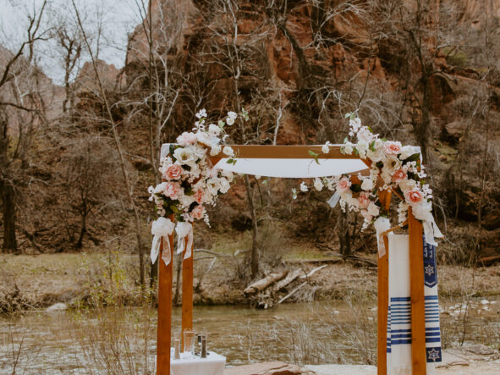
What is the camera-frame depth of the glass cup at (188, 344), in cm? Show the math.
Edge pixels: (189, 329), (188, 353)
Real size parallel to the image plane ≈ 20.7 cm
Size in pixels = √((189 - 188)² + (353 - 329)²) = 24 px
Focal length ≈ 620 px
Distance = focal length · real size / size in pixels = 620 · 20.7 / 24 = 534.8 cm
